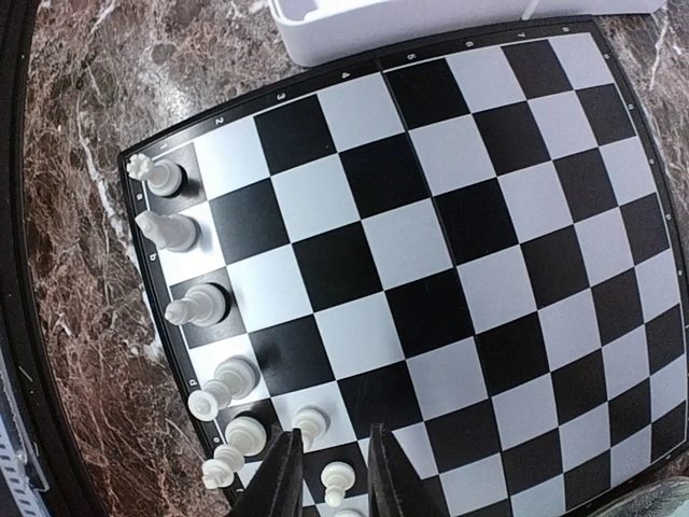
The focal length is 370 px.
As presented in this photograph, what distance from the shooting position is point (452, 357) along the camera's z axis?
15.2 centimetres

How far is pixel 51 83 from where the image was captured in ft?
0.626

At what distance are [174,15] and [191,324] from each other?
0.188m

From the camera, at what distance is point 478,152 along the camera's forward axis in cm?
15.2

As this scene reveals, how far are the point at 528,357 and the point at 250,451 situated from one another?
0.439 ft

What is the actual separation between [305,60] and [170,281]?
126mm

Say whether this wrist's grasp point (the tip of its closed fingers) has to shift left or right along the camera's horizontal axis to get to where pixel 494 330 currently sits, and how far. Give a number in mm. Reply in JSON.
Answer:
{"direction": "right", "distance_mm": 70}

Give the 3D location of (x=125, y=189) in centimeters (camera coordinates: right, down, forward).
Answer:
(-10.8, -3.6, 16.7)

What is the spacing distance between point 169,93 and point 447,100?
150 millimetres

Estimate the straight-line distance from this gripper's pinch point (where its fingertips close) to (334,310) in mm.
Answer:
70

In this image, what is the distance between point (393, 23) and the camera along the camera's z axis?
148 mm

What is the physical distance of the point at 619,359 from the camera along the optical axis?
14.5cm

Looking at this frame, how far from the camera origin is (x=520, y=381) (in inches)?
5.89

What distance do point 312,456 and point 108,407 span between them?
131mm

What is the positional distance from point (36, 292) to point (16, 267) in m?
0.028

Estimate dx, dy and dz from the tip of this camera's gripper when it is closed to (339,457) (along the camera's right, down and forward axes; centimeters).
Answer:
(0.2, 4.0, 6.3)

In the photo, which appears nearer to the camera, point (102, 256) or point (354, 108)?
point (354, 108)

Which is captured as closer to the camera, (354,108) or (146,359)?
(354,108)

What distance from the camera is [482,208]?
15.2 centimetres

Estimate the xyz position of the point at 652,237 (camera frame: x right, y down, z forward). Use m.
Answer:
(0.167, -0.012, 0.144)

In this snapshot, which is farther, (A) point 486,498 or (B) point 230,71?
(B) point 230,71

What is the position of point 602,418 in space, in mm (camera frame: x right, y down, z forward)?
(140, 83, 145)

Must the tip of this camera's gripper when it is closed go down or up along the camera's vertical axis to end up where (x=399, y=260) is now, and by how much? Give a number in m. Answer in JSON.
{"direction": "up", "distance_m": 0.052}

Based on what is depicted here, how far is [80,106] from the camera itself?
188 millimetres

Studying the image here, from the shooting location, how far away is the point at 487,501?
0.150 metres
